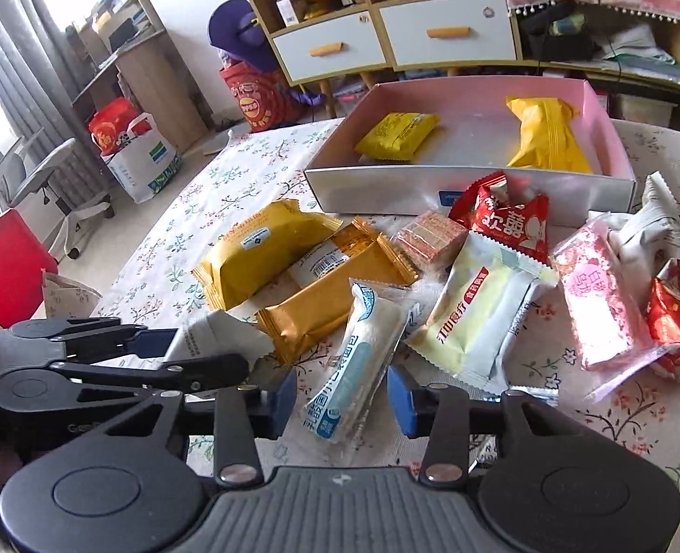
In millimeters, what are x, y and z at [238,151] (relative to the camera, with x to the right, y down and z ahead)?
(-154, -191, 493)

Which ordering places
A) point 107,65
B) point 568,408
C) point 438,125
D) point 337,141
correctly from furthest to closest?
1. point 107,65
2. point 438,125
3. point 337,141
4. point 568,408

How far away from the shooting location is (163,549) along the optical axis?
3.3cm

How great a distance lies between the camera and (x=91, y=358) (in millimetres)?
172

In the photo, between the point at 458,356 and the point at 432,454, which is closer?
the point at 432,454

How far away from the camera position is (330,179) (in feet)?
0.881

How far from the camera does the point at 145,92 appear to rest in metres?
1.422

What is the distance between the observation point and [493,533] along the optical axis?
0.125 ft

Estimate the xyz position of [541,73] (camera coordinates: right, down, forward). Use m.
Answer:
(0.574, -0.589, 0.750)

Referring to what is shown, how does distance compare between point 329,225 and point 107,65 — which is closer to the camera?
point 329,225

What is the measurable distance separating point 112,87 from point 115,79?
0.088 metres

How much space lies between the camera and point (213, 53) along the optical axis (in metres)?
1.370

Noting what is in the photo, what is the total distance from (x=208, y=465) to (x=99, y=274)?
54.51 inches

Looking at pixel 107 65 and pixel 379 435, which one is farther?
pixel 107 65

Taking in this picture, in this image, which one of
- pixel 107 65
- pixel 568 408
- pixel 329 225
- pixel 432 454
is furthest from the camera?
pixel 107 65

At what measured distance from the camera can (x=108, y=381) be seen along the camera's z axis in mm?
124

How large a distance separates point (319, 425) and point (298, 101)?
1.373 meters

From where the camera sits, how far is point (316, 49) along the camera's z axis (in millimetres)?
949

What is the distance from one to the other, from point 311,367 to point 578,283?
0.162 meters

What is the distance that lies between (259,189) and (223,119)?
64.50 inches

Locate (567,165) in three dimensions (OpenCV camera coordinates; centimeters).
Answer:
(17.1, -8.5, 21.3)

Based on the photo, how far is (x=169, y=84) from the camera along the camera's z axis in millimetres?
1523

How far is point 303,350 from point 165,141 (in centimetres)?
158.0
